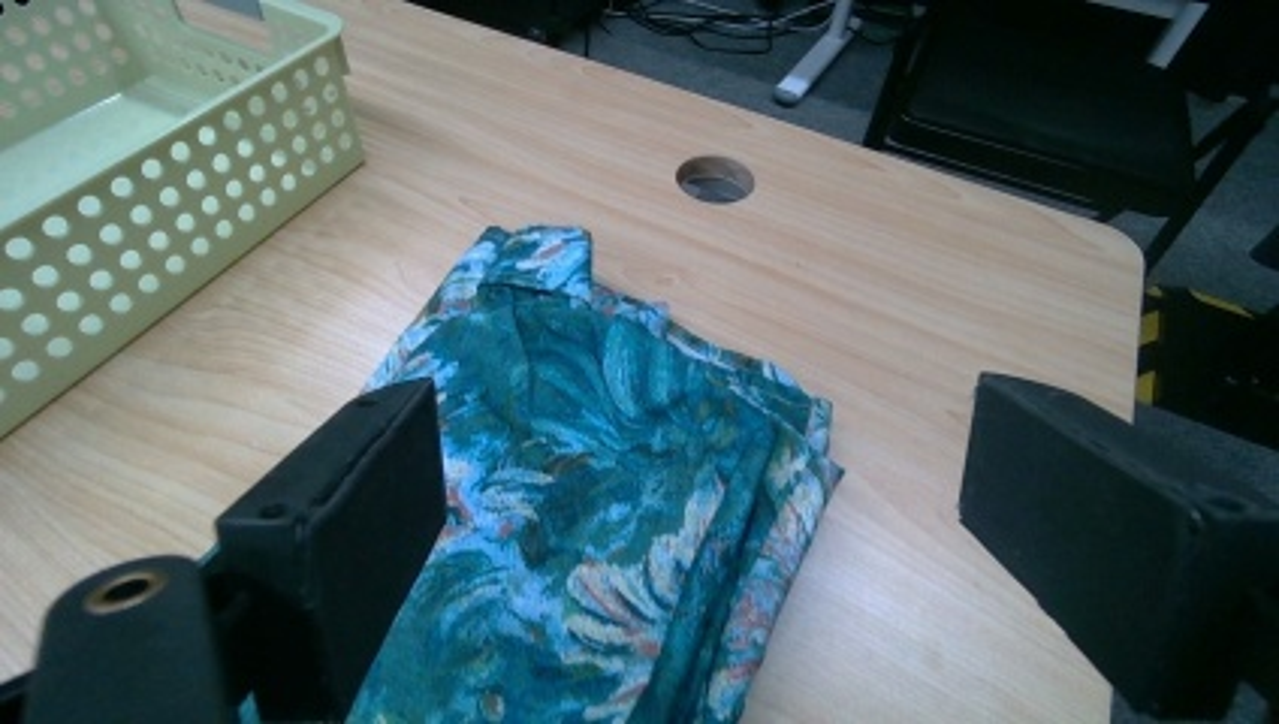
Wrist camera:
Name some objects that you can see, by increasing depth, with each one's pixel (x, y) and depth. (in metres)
1. teal floral folded shirt: [637, 499], 0.262 m
2. light green plastic basket: [146, 149], 0.280 m
3. black chair: [1051, 98], 0.947 m

